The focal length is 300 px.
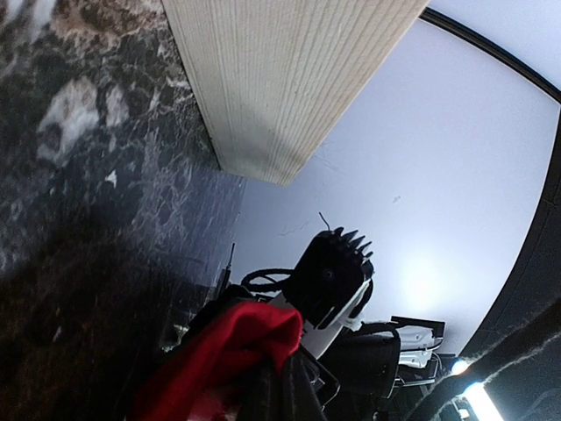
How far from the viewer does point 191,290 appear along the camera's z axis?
0.219 metres

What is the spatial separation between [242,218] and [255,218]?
34 mm

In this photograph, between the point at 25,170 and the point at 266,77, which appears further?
the point at 266,77

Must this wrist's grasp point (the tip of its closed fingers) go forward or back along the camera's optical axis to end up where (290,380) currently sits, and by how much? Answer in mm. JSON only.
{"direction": "back", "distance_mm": 18}

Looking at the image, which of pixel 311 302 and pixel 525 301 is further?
pixel 525 301

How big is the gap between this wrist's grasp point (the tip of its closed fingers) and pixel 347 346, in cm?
15.6

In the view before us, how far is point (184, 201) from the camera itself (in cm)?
13.6

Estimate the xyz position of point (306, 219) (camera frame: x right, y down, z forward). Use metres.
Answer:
(0.085, 0.020, 0.768)

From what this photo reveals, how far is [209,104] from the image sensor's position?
0.363 ft

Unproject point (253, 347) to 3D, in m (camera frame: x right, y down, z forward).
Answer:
(-0.006, 0.042, 0.086)

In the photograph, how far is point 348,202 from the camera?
2.477 feet

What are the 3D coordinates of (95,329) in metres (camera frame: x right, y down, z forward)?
(-0.045, 0.030, 0.064)

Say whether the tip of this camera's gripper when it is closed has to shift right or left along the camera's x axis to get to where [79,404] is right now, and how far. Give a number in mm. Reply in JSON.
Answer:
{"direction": "left", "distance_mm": 51}

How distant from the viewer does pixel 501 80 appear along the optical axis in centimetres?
64.8

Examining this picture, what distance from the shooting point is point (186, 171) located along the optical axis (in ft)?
0.420

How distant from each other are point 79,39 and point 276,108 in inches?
2.94

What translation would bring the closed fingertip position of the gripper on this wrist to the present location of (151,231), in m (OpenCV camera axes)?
(-0.044, -0.045, 0.008)

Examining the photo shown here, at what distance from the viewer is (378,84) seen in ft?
2.200

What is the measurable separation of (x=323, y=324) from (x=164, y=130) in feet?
0.413

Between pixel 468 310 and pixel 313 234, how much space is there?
0.644m

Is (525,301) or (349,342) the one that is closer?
(349,342)

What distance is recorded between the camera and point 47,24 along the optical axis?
1.05 inches

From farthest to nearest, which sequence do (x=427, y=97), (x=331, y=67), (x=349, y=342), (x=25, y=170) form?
(x=427, y=97)
(x=349, y=342)
(x=331, y=67)
(x=25, y=170)

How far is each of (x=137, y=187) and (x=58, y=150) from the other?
0.039 metres

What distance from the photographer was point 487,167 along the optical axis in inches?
28.23

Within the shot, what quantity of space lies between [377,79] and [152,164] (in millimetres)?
724

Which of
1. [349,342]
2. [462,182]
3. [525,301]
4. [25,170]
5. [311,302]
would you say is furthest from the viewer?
[525,301]
